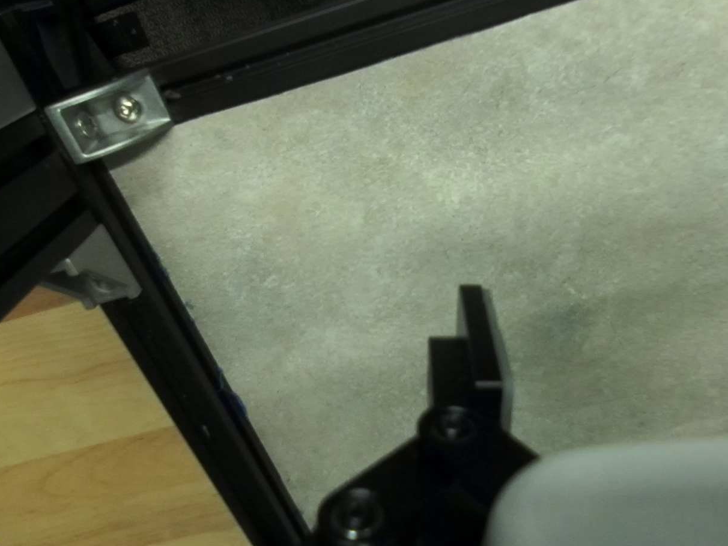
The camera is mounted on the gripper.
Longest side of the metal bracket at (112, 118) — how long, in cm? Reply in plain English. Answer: Measured along its longest side, the metal bracket at (112, 118) is about 3.5 cm.
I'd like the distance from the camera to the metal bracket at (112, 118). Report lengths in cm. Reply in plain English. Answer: The metal bracket at (112, 118) has a depth from the camera of 21.4 cm.
